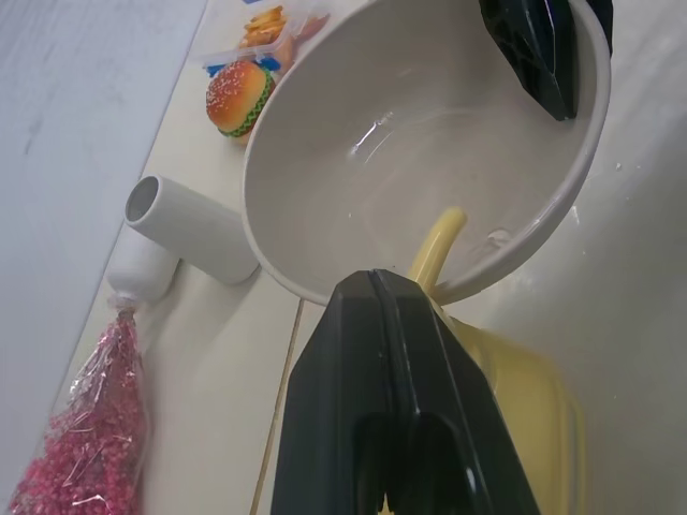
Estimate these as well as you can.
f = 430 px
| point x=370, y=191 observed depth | 7.9 inches |
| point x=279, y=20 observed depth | 22.3 inches |
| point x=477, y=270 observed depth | 4.5 inches |
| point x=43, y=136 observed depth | 23.4 inches |
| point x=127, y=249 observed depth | 19.0 inches |
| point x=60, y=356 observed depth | 23.6 inches |
